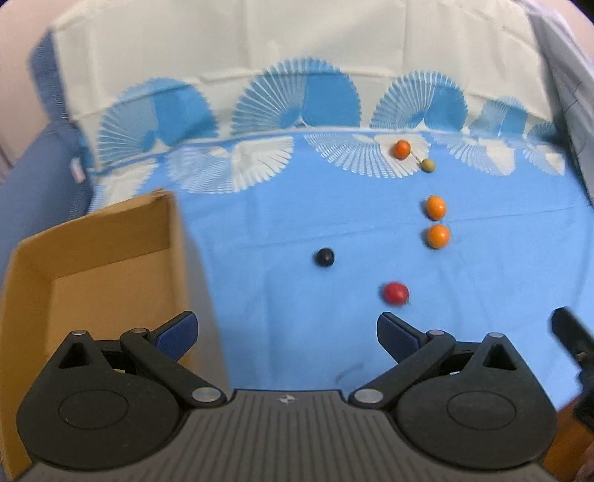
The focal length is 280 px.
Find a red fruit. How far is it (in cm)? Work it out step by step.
Pixel: (395, 293)
Edge pixels: (393, 306), (396, 281)
Size in the image = √((396 − 393)² + (306 − 281)²) = 25 px
True size ≈ 3.2 cm
Distance from the camera = focal length × true size / size in the image = 280 × 3.2 / 25 = 35.8 cm
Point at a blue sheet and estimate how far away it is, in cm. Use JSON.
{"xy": [260, 230], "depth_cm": 41.4}
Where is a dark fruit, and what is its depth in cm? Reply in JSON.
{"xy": [324, 257], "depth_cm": 36.8}
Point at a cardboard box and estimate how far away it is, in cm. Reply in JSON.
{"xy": [93, 260], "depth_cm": 33.2}
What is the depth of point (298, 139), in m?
0.523
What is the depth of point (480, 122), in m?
0.535
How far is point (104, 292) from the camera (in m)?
0.325
